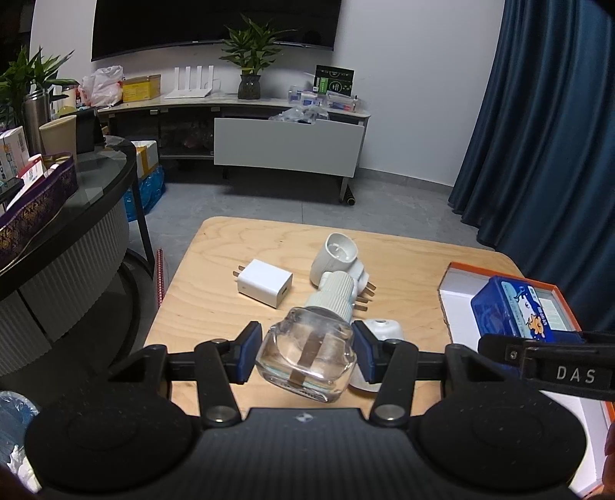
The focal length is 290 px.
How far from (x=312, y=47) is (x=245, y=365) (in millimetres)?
1481

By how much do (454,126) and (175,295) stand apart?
1.70 meters

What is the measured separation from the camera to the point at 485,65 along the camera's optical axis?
109.2 cm

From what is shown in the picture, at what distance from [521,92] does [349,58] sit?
89.9 centimetres

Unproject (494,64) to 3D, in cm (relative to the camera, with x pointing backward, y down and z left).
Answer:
(-101.7, -107.4, -101.3)

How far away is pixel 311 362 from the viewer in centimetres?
12.3

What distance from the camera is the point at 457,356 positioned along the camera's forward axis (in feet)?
0.28

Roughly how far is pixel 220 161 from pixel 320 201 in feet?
1.67

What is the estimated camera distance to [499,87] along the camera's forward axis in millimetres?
1025

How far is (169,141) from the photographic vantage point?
115.4 cm

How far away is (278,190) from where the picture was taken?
1366mm

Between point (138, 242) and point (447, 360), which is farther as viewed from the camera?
point (138, 242)

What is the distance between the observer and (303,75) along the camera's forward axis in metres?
1.26

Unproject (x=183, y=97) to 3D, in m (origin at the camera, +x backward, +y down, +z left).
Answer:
(-1.119, -0.795, 0.592)

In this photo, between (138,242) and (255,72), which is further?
(255,72)

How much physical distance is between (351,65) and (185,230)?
1155 mm

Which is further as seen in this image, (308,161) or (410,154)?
(410,154)

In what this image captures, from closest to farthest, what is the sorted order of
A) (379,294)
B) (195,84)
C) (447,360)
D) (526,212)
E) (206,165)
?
(447,360)
(379,294)
(526,212)
(195,84)
(206,165)

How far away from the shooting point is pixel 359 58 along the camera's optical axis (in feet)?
3.90

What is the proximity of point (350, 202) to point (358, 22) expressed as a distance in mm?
977

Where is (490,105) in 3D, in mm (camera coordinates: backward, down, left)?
(-1111, -829, -965)

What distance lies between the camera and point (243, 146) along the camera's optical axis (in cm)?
105.7

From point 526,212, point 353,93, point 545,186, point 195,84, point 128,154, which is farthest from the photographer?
point 353,93
